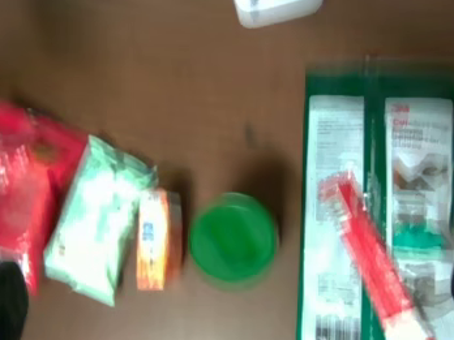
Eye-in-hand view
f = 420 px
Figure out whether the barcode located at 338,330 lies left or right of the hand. Right
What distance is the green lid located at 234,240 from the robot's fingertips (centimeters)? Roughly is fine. 23 centimeters
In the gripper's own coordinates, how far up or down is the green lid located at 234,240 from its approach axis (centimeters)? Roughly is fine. Down by 14 centimeters
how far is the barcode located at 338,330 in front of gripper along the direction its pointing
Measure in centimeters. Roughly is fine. 18 centimeters
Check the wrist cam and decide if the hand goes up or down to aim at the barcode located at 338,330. Down
